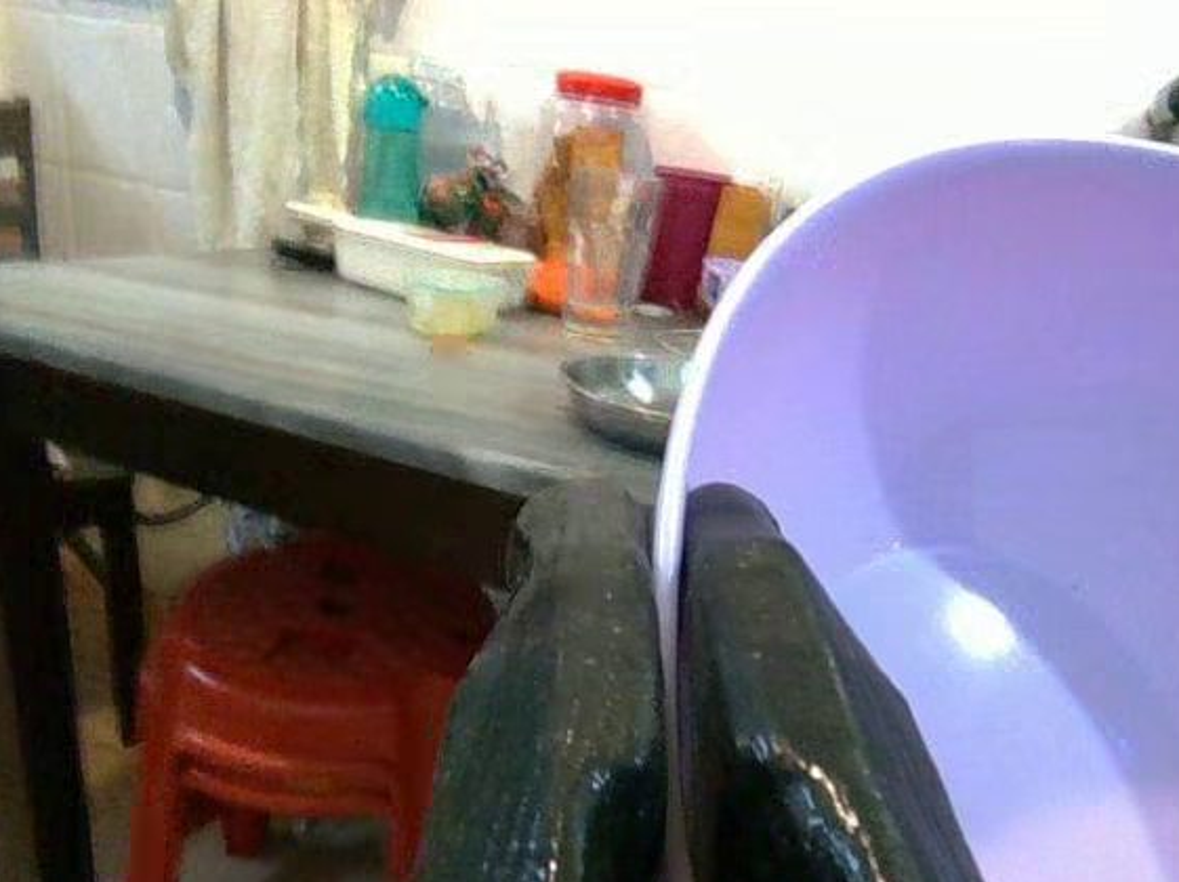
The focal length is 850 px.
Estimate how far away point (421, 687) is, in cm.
72.3
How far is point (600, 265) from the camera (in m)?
0.768
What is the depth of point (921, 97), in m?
0.946
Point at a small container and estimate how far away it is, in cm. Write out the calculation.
Location: (452, 305)
Edges: (408, 306), (499, 306)
Apparent size = 499 − 408 = 91 px
True size ≈ 7.9 cm
Distance = focal length × true size ÷ apparent size = 850 × 7.9 ÷ 91 = 73.8 cm
